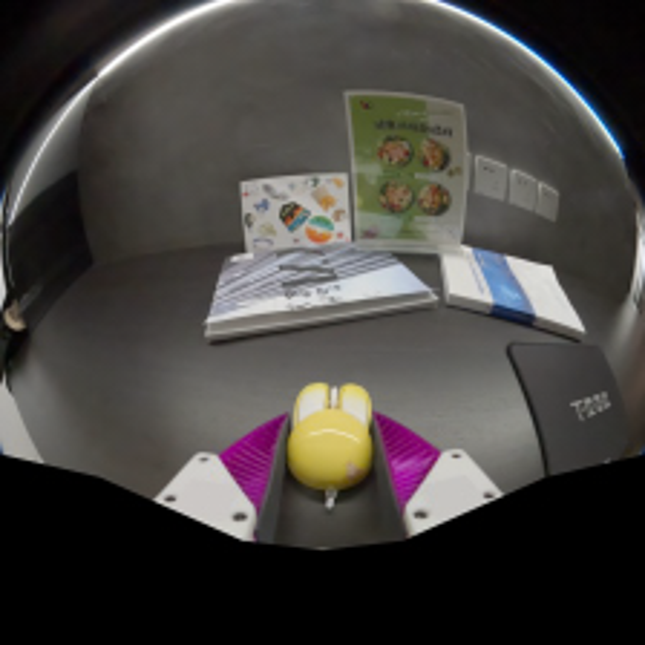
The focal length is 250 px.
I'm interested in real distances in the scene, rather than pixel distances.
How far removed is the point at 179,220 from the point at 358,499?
64.6cm

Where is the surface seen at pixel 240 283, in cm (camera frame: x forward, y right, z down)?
(36.7, -12.6, -5.8)

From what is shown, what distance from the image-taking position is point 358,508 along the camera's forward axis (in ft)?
0.460

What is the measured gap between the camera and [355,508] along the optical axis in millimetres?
140

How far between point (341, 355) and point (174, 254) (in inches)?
19.84

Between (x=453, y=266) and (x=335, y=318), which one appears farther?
(x=453, y=266)

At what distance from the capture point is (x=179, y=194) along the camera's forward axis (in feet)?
1.541

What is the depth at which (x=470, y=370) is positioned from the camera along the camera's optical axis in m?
0.237

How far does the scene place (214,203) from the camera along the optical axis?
487 millimetres

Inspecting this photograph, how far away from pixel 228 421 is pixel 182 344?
13.5 centimetres

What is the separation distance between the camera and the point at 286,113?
0.366 m

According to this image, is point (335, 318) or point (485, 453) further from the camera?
point (335, 318)

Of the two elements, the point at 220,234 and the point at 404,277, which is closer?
the point at 404,277

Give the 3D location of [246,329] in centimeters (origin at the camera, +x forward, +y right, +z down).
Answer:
(28.6, -9.0, 0.9)

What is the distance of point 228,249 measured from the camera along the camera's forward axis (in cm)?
51.7

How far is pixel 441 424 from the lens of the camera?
19.1 cm

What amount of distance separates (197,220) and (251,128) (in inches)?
9.96

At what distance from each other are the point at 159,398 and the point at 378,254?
1.338ft

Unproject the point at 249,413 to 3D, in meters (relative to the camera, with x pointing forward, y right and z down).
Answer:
(0.206, -0.065, 0.081)

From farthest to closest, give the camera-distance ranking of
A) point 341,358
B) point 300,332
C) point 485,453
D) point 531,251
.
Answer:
1. point 531,251
2. point 300,332
3. point 341,358
4. point 485,453

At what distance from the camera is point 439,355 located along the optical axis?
0.257m

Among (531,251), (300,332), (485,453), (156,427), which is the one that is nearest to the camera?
(485,453)

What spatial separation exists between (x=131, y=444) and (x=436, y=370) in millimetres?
319
